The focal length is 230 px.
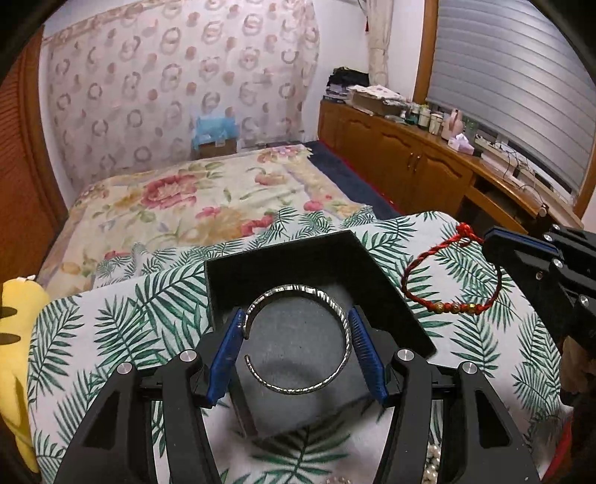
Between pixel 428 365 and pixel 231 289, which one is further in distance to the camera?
pixel 231 289

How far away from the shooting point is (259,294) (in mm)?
200

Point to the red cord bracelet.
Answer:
(451, 279)

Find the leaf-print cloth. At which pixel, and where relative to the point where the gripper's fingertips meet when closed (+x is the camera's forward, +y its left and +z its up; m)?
(112, 328), offset (0.032, 0.183, -0.039)

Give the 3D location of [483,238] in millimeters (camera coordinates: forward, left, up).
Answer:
(101, -108, 9)

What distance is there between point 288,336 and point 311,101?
2222 mm

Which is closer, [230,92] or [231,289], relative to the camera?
[231,289]

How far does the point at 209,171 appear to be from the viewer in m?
1.009

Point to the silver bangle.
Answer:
(298,341)

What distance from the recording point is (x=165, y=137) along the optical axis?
56.94 inches

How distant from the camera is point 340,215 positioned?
2.631 ft

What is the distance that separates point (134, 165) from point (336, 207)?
1.704 m

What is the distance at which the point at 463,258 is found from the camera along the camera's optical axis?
27.2 centimetres

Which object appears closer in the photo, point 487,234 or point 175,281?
point 487,234

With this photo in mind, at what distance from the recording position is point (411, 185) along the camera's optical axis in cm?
128.7

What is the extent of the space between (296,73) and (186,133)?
3.455 feet

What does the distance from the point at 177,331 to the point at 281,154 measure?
1.178 metres

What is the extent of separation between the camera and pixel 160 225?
70.2 cm

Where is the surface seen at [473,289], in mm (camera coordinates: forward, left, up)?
(232, -230, -48)

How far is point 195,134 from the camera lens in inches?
61.37

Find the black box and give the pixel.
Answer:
(283, 261)
